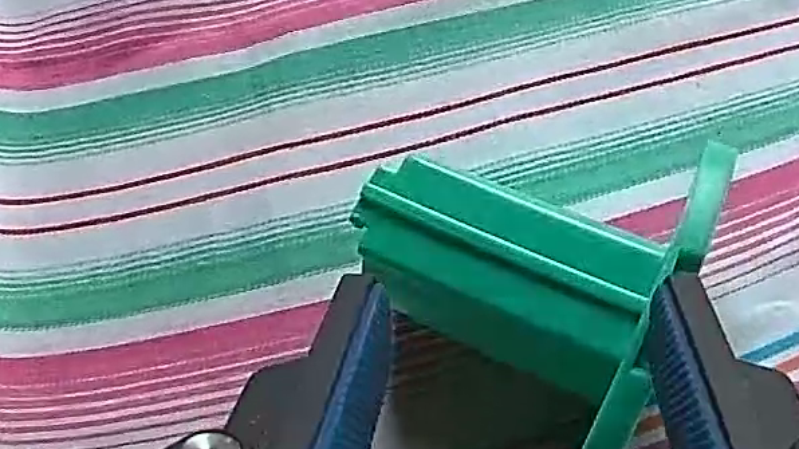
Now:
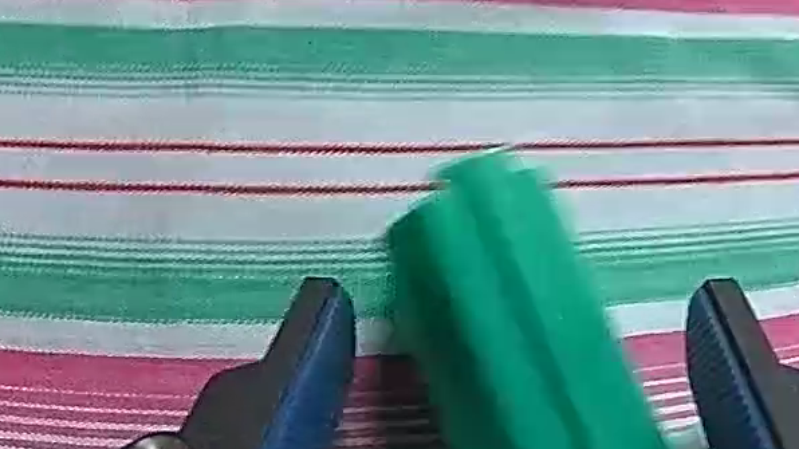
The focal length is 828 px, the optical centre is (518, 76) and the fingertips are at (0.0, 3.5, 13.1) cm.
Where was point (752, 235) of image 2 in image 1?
[742, 107]
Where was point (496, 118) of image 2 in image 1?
[510, 69]
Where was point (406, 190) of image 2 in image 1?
[451, 139]
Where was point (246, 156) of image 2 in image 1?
[320, 144]
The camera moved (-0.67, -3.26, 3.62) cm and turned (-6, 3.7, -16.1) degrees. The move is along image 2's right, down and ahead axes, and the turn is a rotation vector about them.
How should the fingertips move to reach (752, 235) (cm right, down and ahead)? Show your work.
In image 1: (742, 107)
Lens distortion: small
With the camera's turn undone = (742, 107) rotated by (6, -3.7, 16.1) degrees = (681, 74)
Disparity in y = 74 - 235 = -161 px
Pixels from centre = 74 - 76 = -2 px
Depth = (focal length * move down - pixels from centre * move ahead) / disparity = (828 * (-3.26) - (-2) * 3.62) / (-161) = (-2699.28 - (-7.24)) / (-161) = -2692.04 / (-161) = 16.7 cm
Right of the camera ≈ 4.9 cm
Down from the camera ≈ 3.3 cm
From the fingertips = (right, down, depth) - fingertips = (4.9, 3.3, 16.7) - (0.0, 3.5, 13.1) = (4.9, -0.2, 3.6) cm
Between the fingers? no
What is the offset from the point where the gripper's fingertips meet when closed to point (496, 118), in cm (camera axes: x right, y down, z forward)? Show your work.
In image 1: (510, 69)
Lens distortion: small
With the camera's turn undone = (510, 69) rotated by (6, -3.7, 16.1) degrees = (471, -27)
Disparity in y = -27 - 118 = -145 px
Pixels from centre = -27 - 76 = -103 px
Depth = (focal length * move down - pixels from centre * move ahead) / disparity = (828 * (-3.26) - (-103) * 3.62) / (-145) = (-2699.28 - (-372.86)) / (-145) = -2326.42 / (-145) = 16.0 cm
Right of the camera = (x - centre x) * depth / focal length = (496 - 518) * 16.0 / 828 = -0.4 cm
Down from the camera = (y - centre y) * depth / focal length = (118 - 76) * 16.0 / 828 = 0.8 cm
From the fingertips = (right, down, depth) - fingertips = (-0.4, 0.8, 16.0) - (0.0, 3.5, 13.1) = (-0.4, -2.7, 2.9) cm
Between the fingers? no
